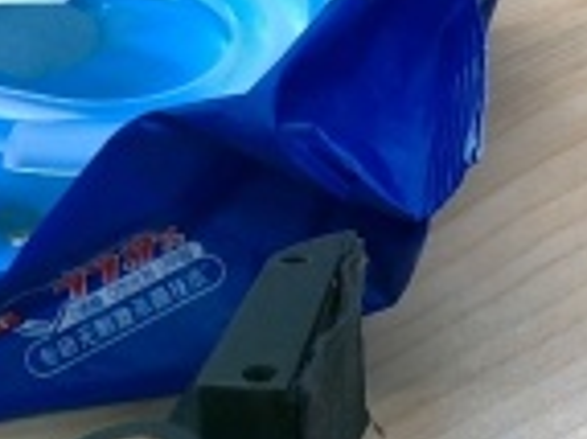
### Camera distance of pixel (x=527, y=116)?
18.6 cm

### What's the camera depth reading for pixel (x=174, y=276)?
13.6 cm

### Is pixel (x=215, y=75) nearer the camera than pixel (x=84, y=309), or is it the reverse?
pixel (x=84, y=309)

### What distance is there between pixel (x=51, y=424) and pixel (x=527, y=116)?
11.0 cm

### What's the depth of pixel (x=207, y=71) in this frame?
16.8 cm

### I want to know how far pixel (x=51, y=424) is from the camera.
14.7 cm

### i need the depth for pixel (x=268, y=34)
17.7 cm

